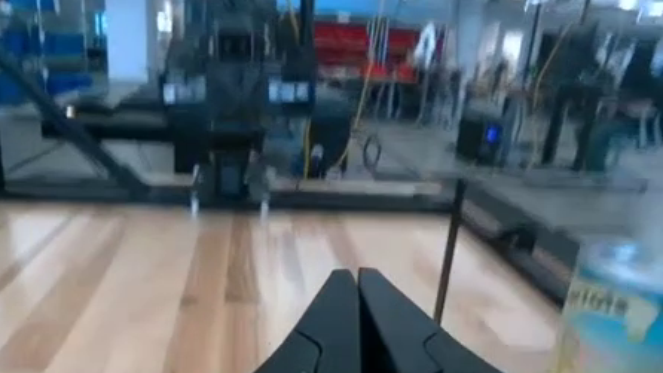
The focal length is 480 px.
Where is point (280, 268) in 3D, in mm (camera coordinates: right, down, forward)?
(-62, 97, 569)

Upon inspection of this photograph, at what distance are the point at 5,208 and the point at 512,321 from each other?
688 mm

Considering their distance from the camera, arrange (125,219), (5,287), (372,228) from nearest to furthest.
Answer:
1. (5,287)
2. (125,219)
3. (372,228)

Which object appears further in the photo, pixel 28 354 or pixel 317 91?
pixel 317 91

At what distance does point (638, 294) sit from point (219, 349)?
303 mm

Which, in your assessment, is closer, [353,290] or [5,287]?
[353,290]

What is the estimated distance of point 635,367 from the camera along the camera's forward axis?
271mm

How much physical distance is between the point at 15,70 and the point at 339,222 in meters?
0.524

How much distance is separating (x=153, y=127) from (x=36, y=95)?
1.633 ft

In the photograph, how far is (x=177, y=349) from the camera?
39.3 centimetres

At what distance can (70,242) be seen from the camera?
57.6 centimetres

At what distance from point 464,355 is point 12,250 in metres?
0.621

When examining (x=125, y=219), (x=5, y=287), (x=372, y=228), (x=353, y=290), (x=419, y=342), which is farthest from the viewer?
(x=372, y=228)

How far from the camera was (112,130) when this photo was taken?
3.809 ft

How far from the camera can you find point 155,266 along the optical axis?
541mm

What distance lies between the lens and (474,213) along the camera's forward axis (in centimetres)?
80.0

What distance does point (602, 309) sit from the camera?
0.904ft

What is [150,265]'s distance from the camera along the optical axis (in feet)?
1.770

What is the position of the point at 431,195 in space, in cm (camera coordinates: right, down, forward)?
(17.7, 1.7, 88.0)

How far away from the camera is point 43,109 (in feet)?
2.237

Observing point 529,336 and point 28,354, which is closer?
point 28,354

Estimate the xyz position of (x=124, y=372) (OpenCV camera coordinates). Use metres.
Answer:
(-0.162, 0.145, 0.358)

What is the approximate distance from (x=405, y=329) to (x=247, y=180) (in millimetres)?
703
